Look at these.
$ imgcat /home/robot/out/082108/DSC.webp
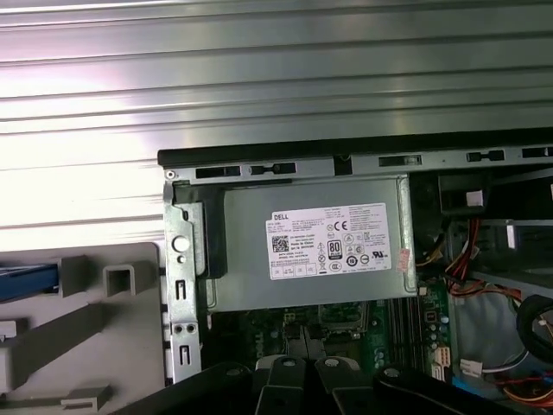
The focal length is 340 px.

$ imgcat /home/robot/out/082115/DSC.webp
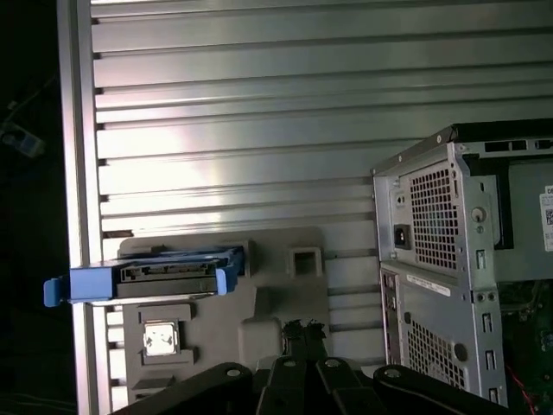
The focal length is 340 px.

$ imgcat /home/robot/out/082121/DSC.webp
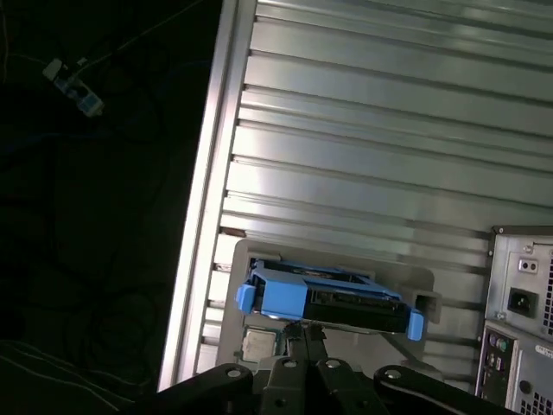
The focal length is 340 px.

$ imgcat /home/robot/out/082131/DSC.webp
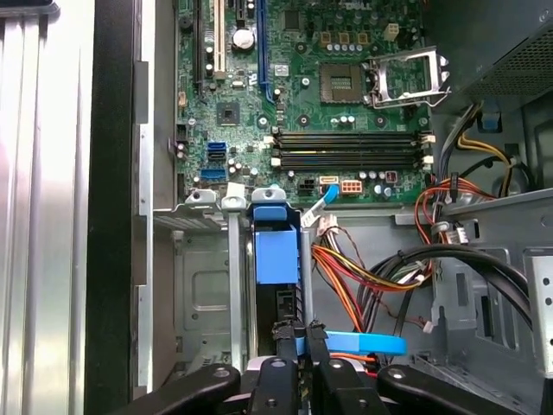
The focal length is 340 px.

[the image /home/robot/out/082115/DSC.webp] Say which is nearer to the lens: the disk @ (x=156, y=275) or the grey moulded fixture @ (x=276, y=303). The disk is closest.
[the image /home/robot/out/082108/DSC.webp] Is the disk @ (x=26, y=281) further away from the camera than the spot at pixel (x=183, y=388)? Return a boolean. True
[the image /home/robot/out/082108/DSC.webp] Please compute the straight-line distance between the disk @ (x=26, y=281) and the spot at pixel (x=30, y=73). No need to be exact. About 24 cm apart.
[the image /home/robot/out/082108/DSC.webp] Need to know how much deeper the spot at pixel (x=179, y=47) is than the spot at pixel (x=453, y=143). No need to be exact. Something like 17 cm.
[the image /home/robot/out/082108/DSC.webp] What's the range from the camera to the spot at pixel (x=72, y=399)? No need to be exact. The spot at pixel (x=72, y=399) sits about 33 cm away.
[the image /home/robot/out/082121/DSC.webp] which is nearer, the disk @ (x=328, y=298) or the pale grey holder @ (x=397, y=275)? The disk is the nearer one.
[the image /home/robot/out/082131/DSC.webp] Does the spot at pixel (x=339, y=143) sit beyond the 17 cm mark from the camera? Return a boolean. True
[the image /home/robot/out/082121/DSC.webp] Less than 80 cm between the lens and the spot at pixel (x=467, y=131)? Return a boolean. True
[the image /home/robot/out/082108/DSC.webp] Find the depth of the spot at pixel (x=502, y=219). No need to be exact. 29 cm or so.
